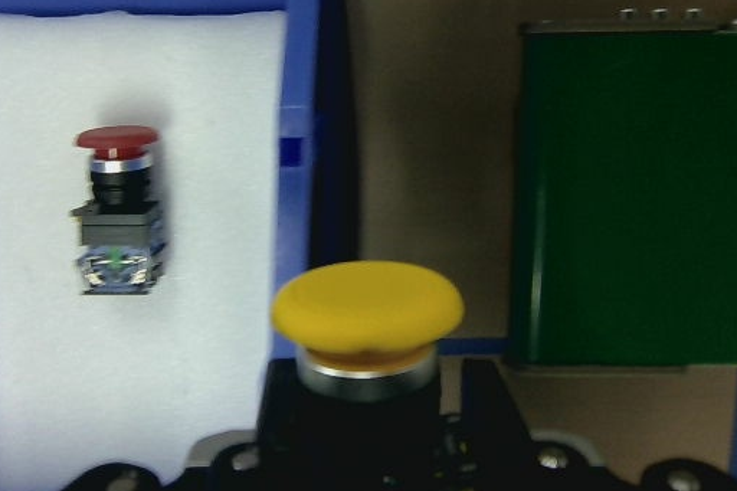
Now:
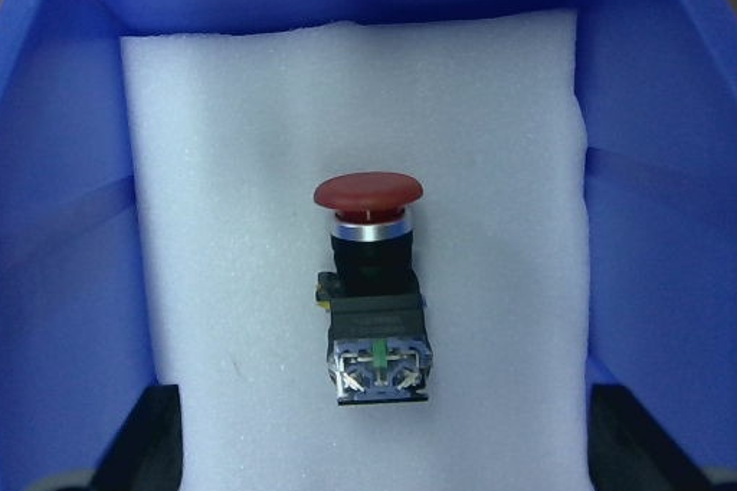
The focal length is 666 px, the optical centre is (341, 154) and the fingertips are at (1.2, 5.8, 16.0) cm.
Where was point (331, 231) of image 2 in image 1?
[90, 165]
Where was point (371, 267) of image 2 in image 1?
[113, 192]
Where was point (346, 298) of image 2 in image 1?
[93, 215]
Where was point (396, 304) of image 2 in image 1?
[127, 221]
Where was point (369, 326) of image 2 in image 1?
[107, 236]
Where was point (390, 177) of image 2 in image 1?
[133, 128]
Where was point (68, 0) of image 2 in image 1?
out of view
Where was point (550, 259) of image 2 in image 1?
[260, 187]
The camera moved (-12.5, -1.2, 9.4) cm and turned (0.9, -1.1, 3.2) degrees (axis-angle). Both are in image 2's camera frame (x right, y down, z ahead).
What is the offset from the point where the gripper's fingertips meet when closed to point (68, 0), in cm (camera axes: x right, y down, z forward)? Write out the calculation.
Same point in image 1: out of view, so can't triangulate
Depth by eye ≈ 21.6 cm
Right of the camera = (x − centre x) × depth / focal length = (68 − 341) × 21.6 / 666 = -8.9 cm
Down from the camera = (y − centre y) × depth / focal length = (0 − 154) × 21.6 / 666 = -5.0 cm
Offset = (right, down, depth) − fingertips = (-8.9, -5.0, 21.6) − (1.2, 5.8, 16.0) = (-10.1, -10.8, 5.6) cm
If I closed now, would that point be between the fingertips? no
